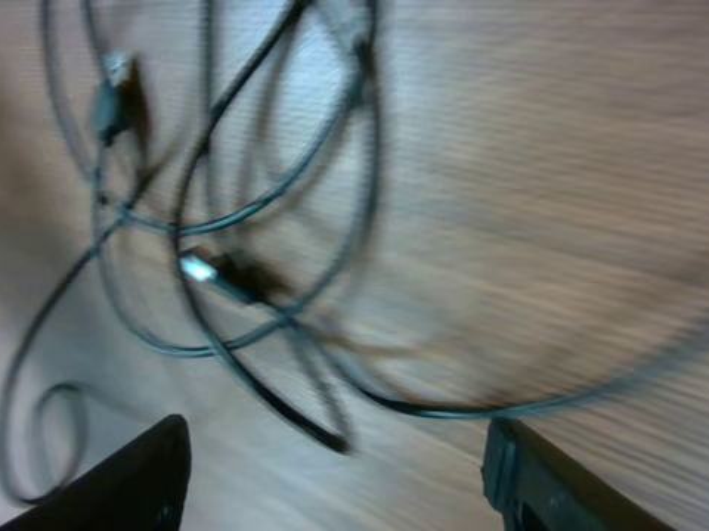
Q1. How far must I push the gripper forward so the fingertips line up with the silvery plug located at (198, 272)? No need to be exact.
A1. 9 centimeters

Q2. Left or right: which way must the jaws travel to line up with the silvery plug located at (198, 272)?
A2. left

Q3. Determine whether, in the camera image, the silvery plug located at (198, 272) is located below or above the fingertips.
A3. above

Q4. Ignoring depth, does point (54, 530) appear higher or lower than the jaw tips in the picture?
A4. lower

